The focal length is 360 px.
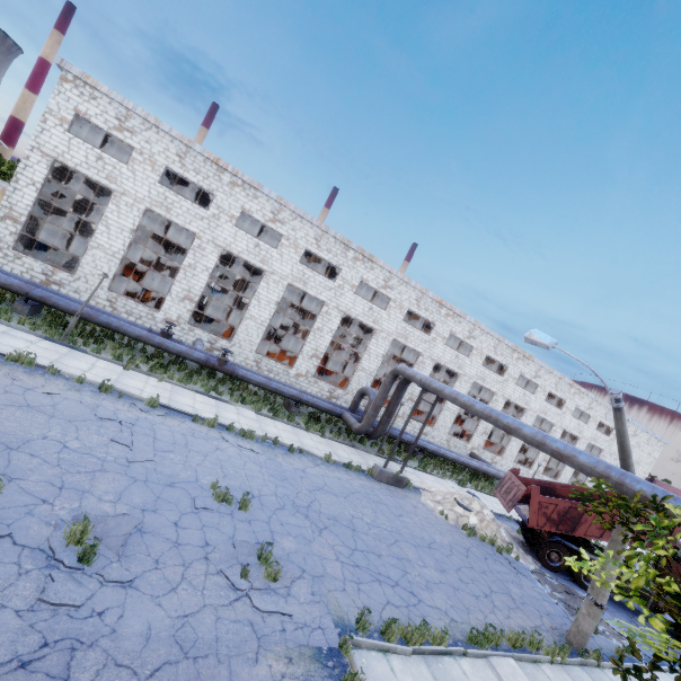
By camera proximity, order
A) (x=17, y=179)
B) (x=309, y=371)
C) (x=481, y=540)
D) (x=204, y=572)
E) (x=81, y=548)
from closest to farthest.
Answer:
(x=81, y=548) → (x=204, y=572) → (x=481, y=540) → (x=17, y=179) → (x=309, y=371)

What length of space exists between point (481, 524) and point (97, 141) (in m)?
32.7

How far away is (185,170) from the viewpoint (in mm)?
20522

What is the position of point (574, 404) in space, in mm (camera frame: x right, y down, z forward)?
(23439, 6412, 36152)

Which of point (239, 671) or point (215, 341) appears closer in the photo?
point (239, 671)

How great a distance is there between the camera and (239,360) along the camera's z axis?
23.5 metres

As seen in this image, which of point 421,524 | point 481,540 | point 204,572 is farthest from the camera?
point 481,540

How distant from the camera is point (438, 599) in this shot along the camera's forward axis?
975 centimetres

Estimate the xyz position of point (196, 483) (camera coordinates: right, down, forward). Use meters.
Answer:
(-3.86, 3.84, 9.63)

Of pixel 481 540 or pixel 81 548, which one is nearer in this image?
pixel 81 548

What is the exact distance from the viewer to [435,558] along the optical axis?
39.3 ft

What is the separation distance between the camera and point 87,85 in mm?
18318

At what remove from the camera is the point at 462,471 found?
1069 inches

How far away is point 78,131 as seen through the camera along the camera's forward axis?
71.6 feet

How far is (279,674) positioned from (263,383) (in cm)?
1481

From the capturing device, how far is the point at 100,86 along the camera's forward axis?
1833cm

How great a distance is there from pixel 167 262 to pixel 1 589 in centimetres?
3772

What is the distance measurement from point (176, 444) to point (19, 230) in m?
16.1

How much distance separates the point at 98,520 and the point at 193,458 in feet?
13.2

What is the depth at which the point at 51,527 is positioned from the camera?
20.6 feet

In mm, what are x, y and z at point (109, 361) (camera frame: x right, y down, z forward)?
(-9668, 886, 15083)

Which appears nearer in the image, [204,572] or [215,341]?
[204,572]

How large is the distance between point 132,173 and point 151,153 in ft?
4.86
